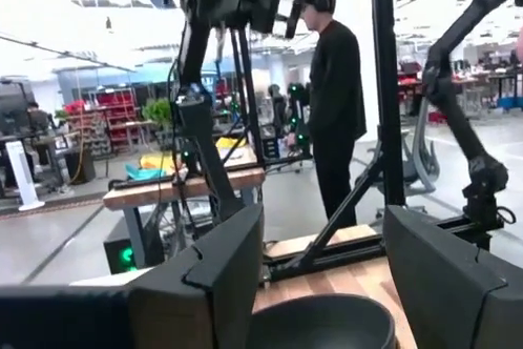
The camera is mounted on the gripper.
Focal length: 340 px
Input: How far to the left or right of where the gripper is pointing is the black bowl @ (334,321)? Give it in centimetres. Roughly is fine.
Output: right 2 centimetres
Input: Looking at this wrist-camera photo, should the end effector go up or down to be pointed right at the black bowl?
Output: down
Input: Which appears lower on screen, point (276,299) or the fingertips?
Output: point (276,299)
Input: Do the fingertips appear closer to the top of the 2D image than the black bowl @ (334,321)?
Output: yes
